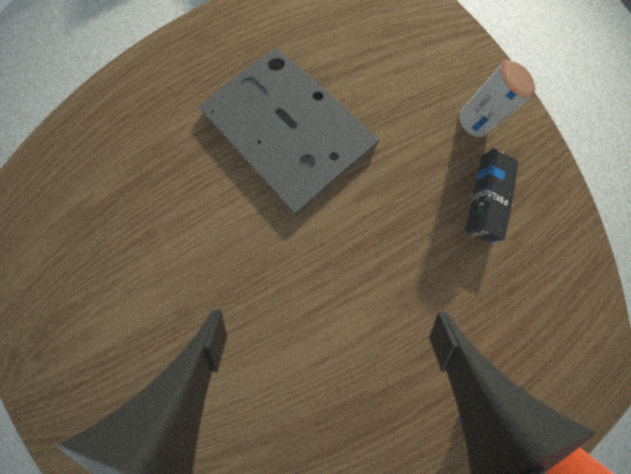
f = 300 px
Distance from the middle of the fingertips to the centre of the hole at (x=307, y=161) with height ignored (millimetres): 156
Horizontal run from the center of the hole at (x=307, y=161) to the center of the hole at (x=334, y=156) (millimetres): 34
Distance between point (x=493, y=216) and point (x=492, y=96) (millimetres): 152
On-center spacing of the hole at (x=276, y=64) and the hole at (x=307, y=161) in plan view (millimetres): 163
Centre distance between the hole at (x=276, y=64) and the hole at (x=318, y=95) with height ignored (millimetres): 84
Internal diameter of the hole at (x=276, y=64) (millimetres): 25
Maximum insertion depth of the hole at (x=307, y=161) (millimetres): 6
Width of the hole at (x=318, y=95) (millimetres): 15
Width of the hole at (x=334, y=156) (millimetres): 12
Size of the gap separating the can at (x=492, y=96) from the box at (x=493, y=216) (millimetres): 30
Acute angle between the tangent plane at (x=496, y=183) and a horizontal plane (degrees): 0
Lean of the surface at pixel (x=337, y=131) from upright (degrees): 90
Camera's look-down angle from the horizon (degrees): 85
